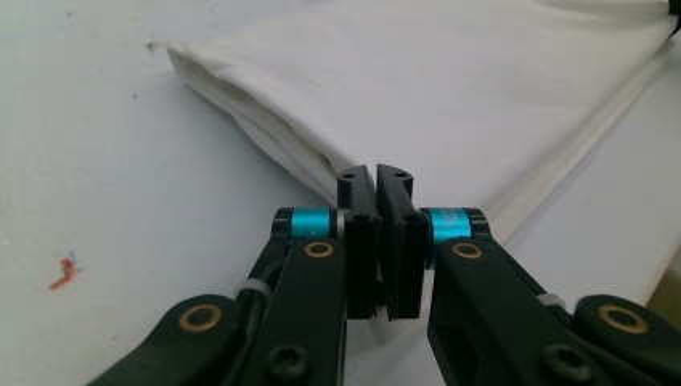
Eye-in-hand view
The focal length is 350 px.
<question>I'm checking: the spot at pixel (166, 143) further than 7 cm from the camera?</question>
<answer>Yes</answer>
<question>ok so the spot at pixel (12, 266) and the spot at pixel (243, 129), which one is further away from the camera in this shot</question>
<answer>The spot at pixel (243, 129)</answer>
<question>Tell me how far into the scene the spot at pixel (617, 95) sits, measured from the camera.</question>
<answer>24.1 cm</answer>
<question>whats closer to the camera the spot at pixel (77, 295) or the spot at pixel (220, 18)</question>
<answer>The spot at pixel (77, 295)</answer>
